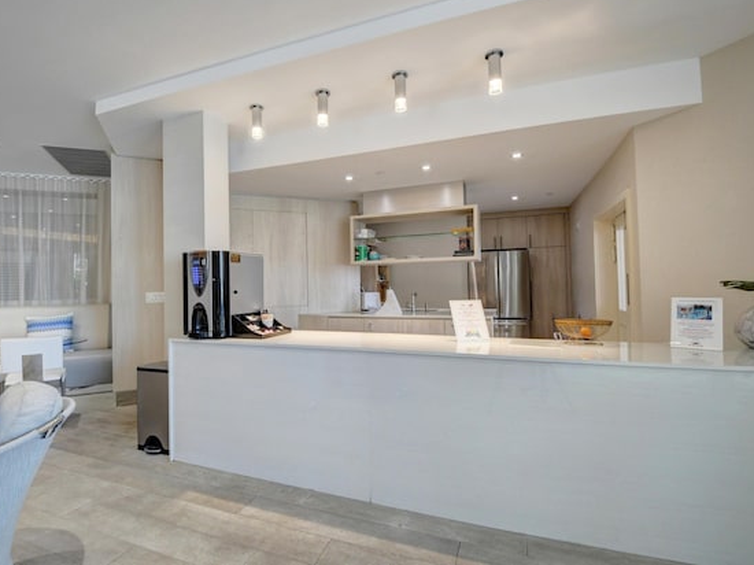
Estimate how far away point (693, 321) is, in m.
1.935
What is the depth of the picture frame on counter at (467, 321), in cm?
245.9
